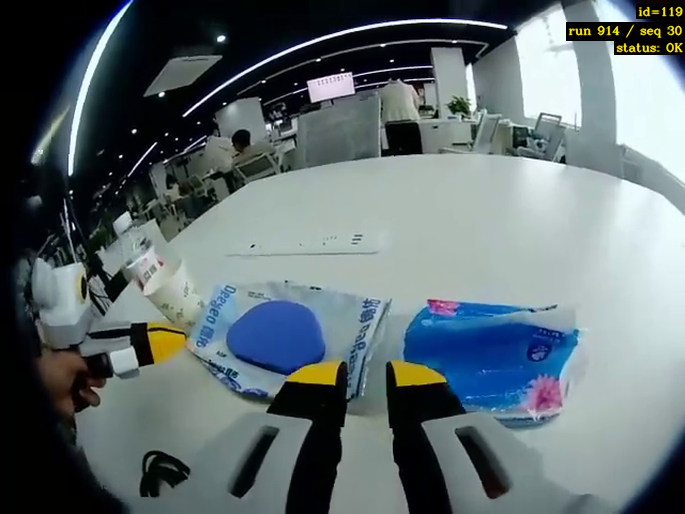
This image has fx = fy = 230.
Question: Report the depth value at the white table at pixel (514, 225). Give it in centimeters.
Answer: 29.6 cm

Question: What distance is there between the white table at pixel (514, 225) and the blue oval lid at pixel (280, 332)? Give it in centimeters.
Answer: 35.5 cm

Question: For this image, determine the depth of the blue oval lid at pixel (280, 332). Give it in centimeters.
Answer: 19.5 cm

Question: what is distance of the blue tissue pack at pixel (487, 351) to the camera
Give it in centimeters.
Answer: 13.1 cm

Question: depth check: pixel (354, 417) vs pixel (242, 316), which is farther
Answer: pixel (242, 316)

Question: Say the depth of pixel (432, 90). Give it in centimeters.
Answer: 390.8 cm

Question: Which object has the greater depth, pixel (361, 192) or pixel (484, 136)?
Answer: pixel (484, 136)

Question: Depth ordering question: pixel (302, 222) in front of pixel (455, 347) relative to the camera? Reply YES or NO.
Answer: NO

